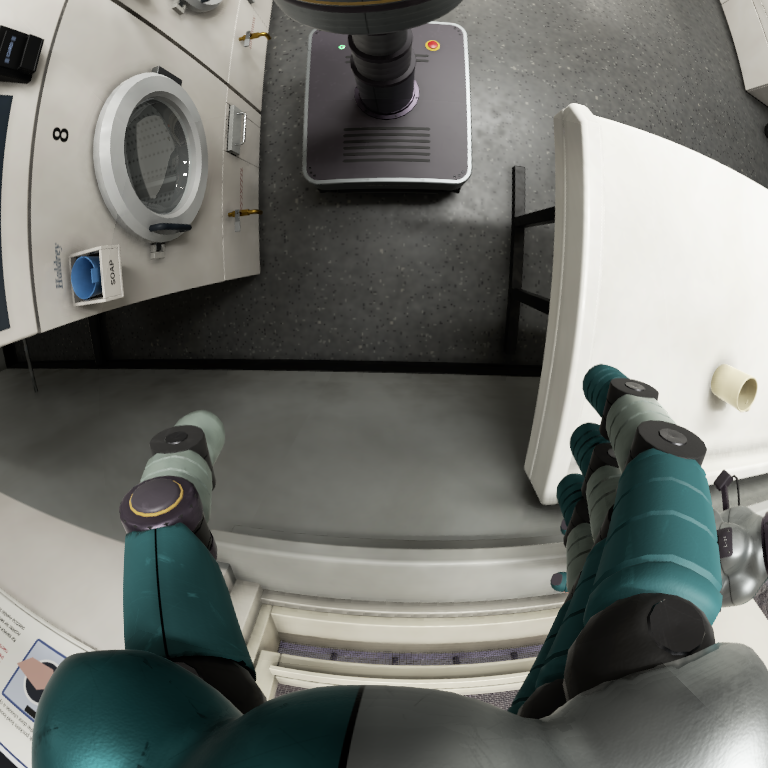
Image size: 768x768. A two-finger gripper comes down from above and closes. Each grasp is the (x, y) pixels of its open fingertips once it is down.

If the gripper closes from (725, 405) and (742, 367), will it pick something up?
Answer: Yes

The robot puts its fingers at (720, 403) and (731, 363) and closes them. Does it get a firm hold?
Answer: No

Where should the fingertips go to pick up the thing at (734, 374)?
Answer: [[725, 405], [739, 367]]

